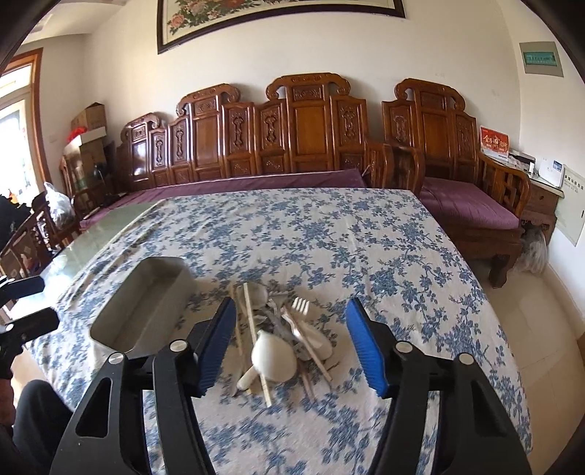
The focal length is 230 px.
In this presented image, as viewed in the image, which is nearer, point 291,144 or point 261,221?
point 261,221

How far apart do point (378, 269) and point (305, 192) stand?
0.414 m

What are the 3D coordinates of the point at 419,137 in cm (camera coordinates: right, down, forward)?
(78.7, -67.0, 109.5)

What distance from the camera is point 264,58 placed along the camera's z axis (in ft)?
3.530

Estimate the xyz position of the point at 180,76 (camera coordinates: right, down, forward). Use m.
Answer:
(-0.826, -1.272, 1.174)

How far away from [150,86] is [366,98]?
1670 mm

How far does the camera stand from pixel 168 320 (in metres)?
0.285

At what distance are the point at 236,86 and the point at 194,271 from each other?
137.7 cm

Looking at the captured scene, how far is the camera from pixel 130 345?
267 millimetres

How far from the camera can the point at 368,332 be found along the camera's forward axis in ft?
0.283

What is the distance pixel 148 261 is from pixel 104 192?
5.740ft

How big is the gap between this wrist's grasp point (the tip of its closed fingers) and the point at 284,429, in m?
0.163

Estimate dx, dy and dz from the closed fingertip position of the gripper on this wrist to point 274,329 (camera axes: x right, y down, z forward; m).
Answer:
(-0.025, 0.078, 0.167)

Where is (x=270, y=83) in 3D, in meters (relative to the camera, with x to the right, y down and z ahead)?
(-0.130, -1.021, 1.140)

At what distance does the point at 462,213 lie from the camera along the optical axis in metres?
0.725

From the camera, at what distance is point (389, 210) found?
0.568m

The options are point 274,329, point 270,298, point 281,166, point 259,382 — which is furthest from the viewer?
point 281,166

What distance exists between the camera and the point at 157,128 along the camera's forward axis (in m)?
1.371

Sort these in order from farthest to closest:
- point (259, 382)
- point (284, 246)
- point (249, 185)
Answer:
point (249, 185), point (284, 246), point (259, 382)

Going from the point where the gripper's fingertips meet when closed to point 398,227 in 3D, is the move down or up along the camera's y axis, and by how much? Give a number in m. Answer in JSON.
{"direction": "up", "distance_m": 0.084}

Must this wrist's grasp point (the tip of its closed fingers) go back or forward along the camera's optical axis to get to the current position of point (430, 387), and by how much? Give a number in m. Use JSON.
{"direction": "back", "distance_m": 0.070}

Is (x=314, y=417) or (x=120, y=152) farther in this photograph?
(x=120, y=152)

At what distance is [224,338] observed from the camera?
0.316ft

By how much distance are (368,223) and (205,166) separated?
129.6 cm

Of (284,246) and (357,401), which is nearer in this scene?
(357,401)

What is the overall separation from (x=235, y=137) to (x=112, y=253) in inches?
43.44

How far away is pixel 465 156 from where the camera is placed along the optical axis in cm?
105.1
